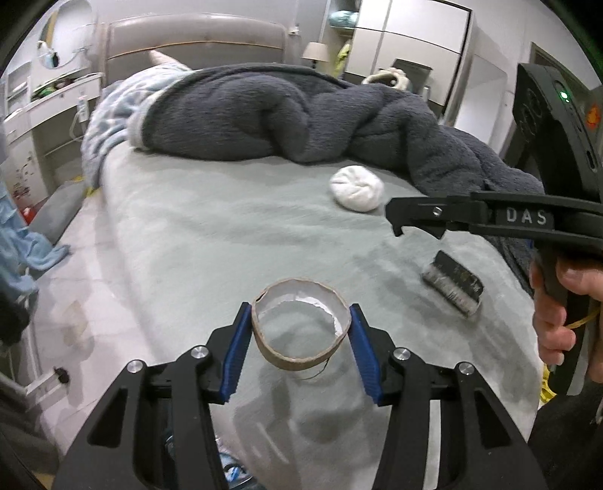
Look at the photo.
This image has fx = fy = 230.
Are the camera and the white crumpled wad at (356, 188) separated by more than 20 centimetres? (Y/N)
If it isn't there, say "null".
Y.
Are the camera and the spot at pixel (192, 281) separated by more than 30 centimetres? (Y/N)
N.
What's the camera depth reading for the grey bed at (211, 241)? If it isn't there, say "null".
Depth: 21.7 centimetres.
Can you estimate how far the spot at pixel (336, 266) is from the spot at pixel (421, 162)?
Estimated: 29.6 centimetres.
